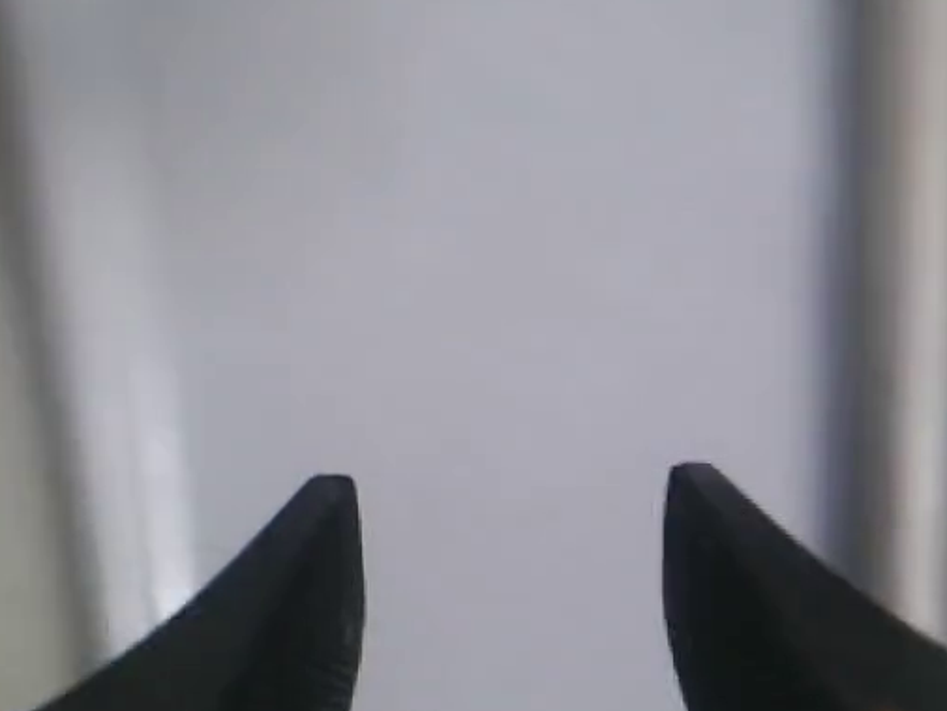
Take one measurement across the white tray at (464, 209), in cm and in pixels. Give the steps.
True span ≈ 16.6 cm
Edge pixels: (59, 318), (826, 318)
Span in pixels = 826 - 59 = 767 px
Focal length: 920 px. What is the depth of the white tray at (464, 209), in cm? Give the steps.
Distance = focal length × true span / span in pixels = 920 × 16.6 / 767 = 19.9 cm
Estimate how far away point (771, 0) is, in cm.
18.9
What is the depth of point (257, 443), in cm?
20.6
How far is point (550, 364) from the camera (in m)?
0.203
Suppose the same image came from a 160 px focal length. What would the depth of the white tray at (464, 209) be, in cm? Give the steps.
Distance = focal length × true span / span in pixels = 160 × 16.6 / 767 = 3.5 cm
